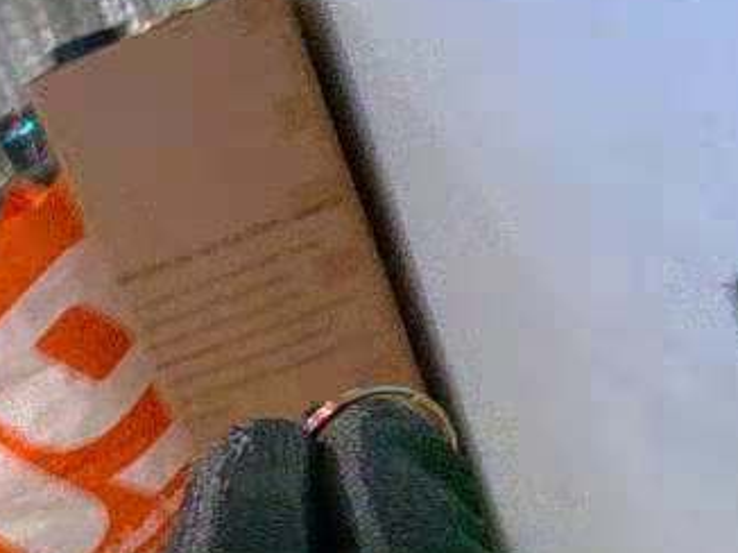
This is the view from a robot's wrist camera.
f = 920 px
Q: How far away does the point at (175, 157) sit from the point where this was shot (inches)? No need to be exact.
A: I'd estimate 21 in.
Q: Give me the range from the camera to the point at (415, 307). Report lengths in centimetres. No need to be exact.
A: 60 cm, roughly.
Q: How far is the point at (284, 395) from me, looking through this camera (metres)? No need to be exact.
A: It's roughly 0.57 m from the lens.
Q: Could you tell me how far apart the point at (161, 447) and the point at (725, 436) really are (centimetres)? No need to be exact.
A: Just about 49 cm.
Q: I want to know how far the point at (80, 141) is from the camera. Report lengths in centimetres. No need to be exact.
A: About 53 cm.
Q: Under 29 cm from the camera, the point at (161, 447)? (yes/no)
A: No.
